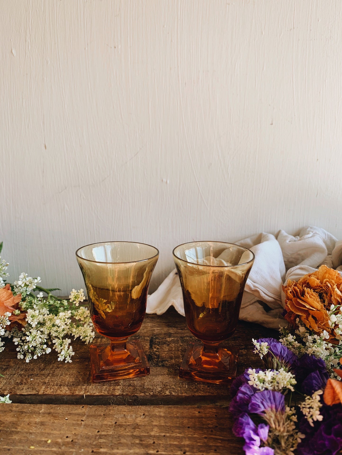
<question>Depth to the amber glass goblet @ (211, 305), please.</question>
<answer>14.9 inches</answer>
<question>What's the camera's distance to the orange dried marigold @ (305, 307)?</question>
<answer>15.6 inches</answer>
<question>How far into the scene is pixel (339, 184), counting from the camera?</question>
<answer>20.7 inches</answer>
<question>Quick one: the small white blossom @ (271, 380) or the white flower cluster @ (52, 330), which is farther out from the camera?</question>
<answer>The white flower cluster</answer>
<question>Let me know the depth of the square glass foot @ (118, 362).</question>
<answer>15.6 inches</answer>
